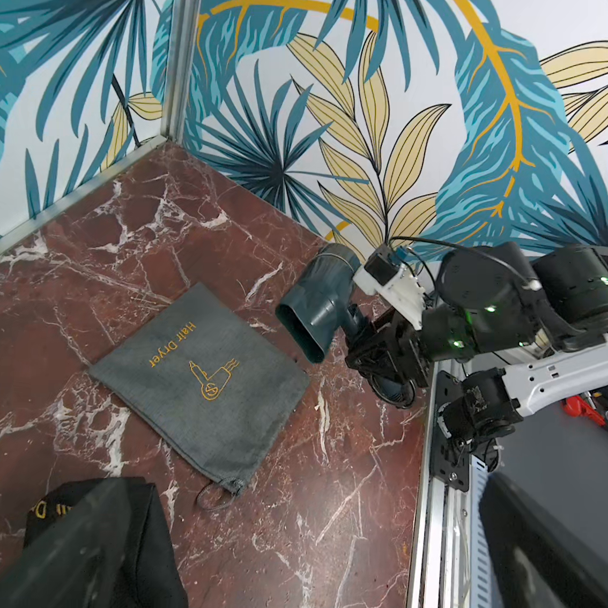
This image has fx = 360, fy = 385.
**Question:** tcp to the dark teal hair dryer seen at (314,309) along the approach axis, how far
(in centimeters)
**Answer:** 26.8

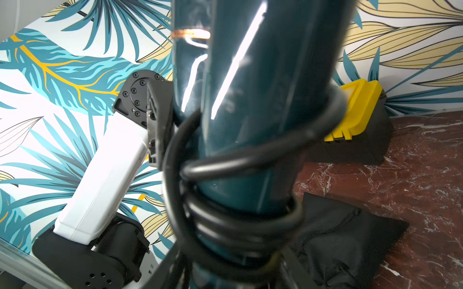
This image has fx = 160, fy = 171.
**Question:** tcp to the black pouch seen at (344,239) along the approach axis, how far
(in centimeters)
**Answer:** 14.2

